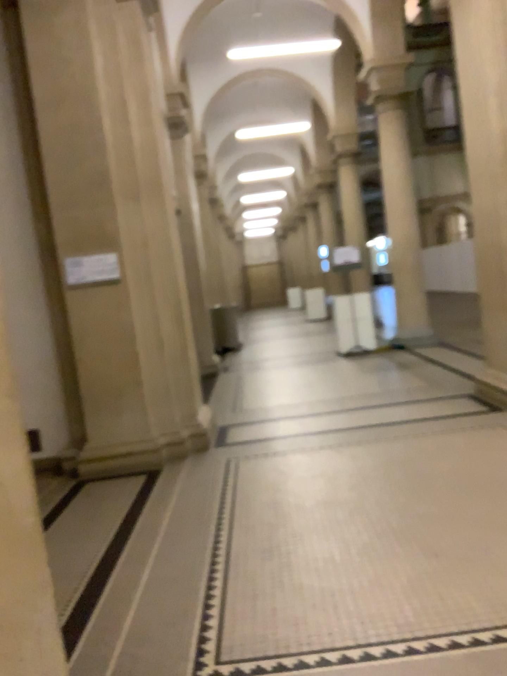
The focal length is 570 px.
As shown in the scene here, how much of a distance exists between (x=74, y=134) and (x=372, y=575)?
393 centimetres

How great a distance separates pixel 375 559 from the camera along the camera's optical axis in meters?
2.76

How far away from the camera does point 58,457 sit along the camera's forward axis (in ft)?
15.8

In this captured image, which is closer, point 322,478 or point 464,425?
point 322,478

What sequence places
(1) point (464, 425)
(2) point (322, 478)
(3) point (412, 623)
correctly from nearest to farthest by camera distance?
(3) point (412, 623), (2) point (322, 478), (1) point (464, 425)

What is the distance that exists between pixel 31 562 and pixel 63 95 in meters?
4.12

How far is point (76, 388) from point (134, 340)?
2.11 feet

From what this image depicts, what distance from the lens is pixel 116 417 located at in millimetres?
4852

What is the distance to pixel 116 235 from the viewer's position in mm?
4742

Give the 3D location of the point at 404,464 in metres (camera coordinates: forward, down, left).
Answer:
(4.01, 0.90, -1.05)

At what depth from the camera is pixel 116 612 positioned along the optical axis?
2.62 meters

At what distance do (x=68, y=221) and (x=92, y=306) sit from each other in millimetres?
714

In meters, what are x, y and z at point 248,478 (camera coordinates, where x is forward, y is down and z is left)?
(4.18, 1.04, 0.05)

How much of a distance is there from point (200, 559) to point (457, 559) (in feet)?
4.20

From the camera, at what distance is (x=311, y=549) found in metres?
2.95

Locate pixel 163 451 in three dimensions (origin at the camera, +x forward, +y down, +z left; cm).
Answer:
(497, 100, 79)

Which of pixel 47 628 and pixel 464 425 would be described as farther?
pixel 464 425

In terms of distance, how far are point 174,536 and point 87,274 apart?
2.37 m

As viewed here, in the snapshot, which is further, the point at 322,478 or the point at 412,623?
the point at 322,478

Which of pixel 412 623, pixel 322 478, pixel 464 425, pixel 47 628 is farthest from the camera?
pixel 464 425

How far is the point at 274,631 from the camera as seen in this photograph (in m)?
2.33

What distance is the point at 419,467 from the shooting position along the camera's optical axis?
3918mm

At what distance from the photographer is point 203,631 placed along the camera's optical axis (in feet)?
7.85
